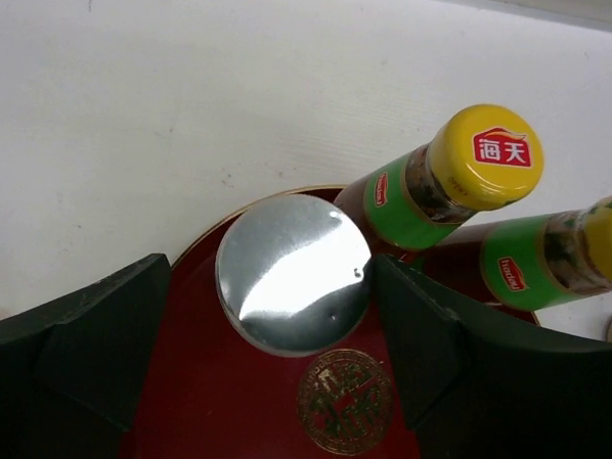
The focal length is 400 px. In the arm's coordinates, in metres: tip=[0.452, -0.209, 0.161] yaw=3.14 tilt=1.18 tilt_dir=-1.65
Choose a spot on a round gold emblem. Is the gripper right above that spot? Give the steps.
Round gold emblem: at (345, 387)
Spot straight below the gripper: (269, 263)
Gap right in the image ≈ 0.075 m
Gap up in the image ≈ -0.062 m
Image right, in the arm's axes = (cos(yaw), sin(yaw)) = (cos(3.14), sin(3.14)) = (-1.000, 0.002)
Image up, in the arm's axes = (-sin(yaw), cos(yaw)) = (-0.002, -1.000)
Move = gap right * image right + gap up * image up = 0.075 * (-1.000, 0.002) + (-0.062) * (-0.002, -1.000) = (-0.075, 0.062) m
Target = tip + move = (0.452, -0.209) + (-0.075, 0.062) = (0.377, -0.147) m
Length of the move = sqrt((-0.075)^2 + 0.062^2) = 0.097 m
Lined up (within 0.02 m)? 0.097 >= 0.02, so no
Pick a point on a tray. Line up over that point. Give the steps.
Tray: at (220, 398)
Spot straight below the gripper: (269, 263)
Gap right in the image ≈ -0.011 m
Gap up in the image ≈ -0.066 m
Image right, in the arm's axes = (cos(yaw), sin(yaw)) = (cos(3.14), sin(3.14)) = (-1.000, 0.002)
Image up, in the arm's axes = (-sin(yaw), cos(yaw)) = (-0.002, -1.000)
Move = gap right * image right + gap up * image up = -0.011 * (-1.000, 0.002) + (-0.066) * (-0.002, -1.000) = (0.011, 0.066) m
Target = tip + move = (0.452, -0.209) + (0.011, 0.066) = (0.463, -0.143) m
Length of the move = sqrt(0.011^2 + 0.066^2) = 0.067 m
Lined up already (within 0.02 m)? 0.067 >= 0.02, so no
